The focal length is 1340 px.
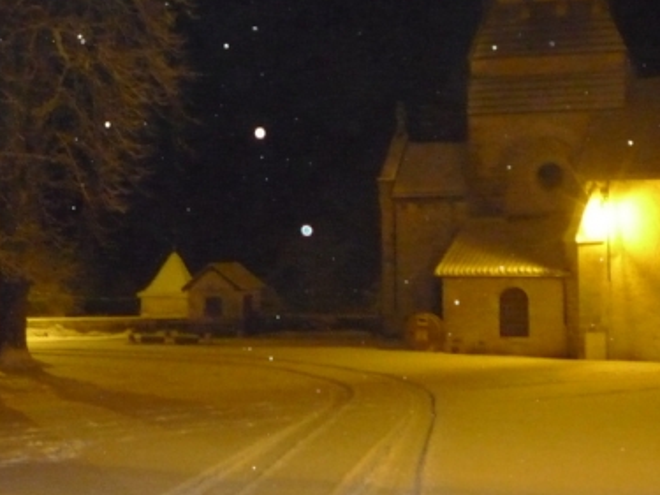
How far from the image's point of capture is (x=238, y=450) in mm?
17944

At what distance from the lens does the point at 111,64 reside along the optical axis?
83.5 feet

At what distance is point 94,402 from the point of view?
2538 centimetres

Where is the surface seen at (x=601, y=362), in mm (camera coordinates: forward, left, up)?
(37490, -7554, -3185)

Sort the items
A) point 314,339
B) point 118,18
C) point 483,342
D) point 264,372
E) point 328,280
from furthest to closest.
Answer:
point 328,280
point 314,339
point 483,342
point 264,372
point 118,18

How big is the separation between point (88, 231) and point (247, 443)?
12.9m

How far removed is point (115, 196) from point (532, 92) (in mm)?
18942

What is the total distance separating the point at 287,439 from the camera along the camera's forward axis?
19.1 metres

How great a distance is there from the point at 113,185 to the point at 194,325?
3122cm

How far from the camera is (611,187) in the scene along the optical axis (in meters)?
37.9

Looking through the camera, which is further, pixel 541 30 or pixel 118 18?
pixel 541 30

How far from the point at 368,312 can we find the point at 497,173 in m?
17.8

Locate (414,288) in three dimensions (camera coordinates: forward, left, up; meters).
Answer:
(48.01, -3.02, -1.44)

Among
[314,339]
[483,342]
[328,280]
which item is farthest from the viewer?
[328,280]

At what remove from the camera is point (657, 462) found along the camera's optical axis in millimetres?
17100

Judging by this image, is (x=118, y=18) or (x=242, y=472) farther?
(x=118, y=18)

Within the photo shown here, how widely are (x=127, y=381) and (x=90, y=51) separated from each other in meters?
8.39

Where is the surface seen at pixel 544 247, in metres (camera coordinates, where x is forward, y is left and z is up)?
(41.16, -6.58, 0.00)

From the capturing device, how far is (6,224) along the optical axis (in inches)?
1044

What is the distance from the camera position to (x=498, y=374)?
1297 inches

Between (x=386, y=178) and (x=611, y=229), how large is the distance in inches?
471

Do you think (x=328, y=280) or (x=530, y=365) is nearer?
(x=530, y=365)

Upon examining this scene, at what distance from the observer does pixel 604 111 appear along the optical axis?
40919 mm
